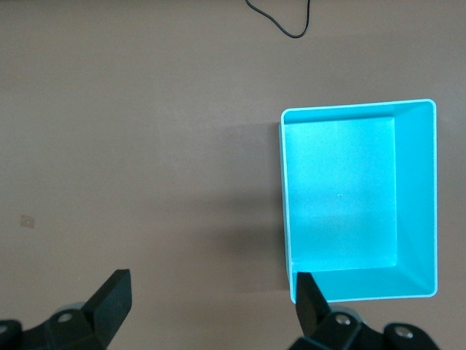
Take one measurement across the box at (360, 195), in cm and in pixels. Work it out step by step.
True span ≈ 31.7 cm
Edges: (356, 105), (366, 300)
Apparent span = √((366 − 356)² + (300 − 105)²) = 195 px
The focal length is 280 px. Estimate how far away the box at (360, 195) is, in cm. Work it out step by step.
Depth = focal length × true span / apparent span = 280 × 31.7 / 195 = 45.5 cm
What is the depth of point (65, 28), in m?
0.53
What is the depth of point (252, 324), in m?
0.57
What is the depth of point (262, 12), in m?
0.52
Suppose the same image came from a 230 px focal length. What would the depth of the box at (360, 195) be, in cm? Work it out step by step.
Depth = focal length × true span / apparent span = 230 × 31.7 / 195 = 37.4 cm
